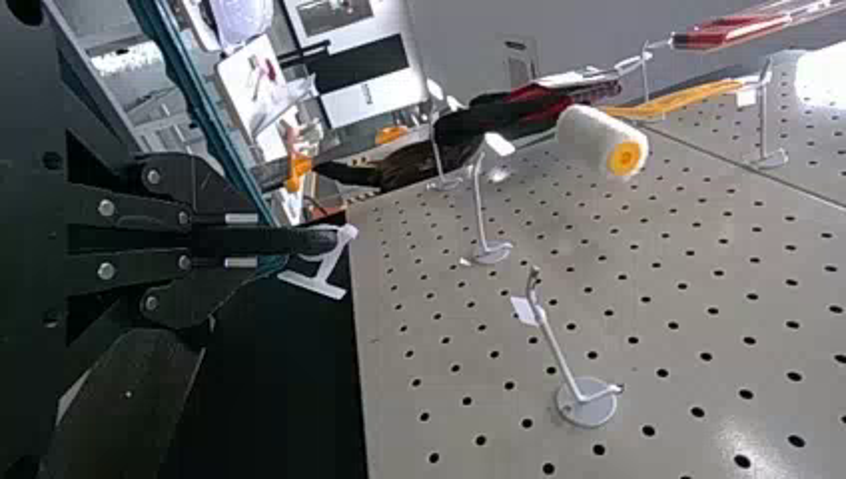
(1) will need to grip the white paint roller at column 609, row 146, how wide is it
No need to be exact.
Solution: 4 cm.
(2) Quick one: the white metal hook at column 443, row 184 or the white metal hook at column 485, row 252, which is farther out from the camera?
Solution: The white metal hook at column 443, row 184.
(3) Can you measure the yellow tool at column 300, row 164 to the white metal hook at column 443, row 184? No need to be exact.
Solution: 18 cm.
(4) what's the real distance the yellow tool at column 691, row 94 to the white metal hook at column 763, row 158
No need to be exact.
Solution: 13 cm.
